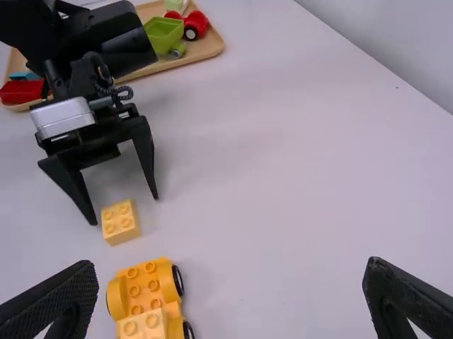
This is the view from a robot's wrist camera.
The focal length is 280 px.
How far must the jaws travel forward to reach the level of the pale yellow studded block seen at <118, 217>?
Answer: 16.1 centimetres.
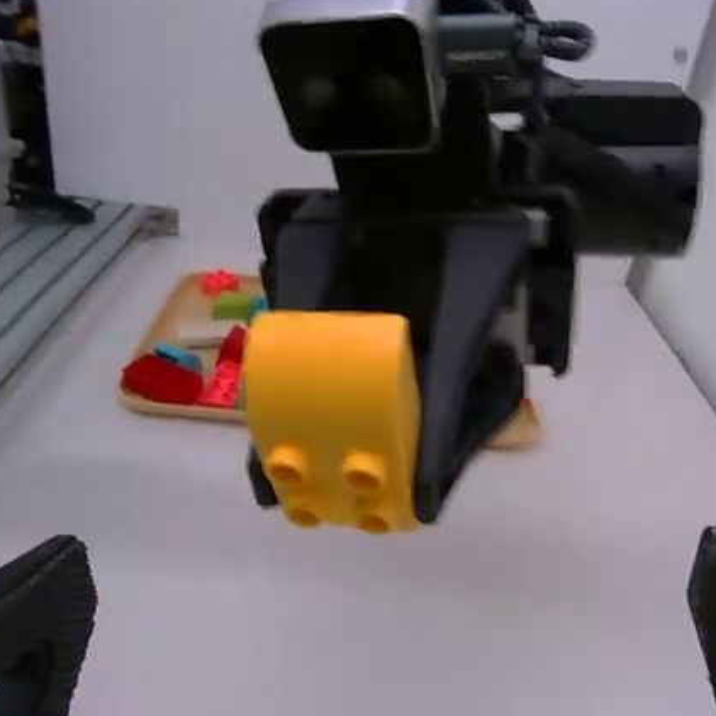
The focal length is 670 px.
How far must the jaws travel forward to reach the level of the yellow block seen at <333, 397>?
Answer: 3.8 centimetres.
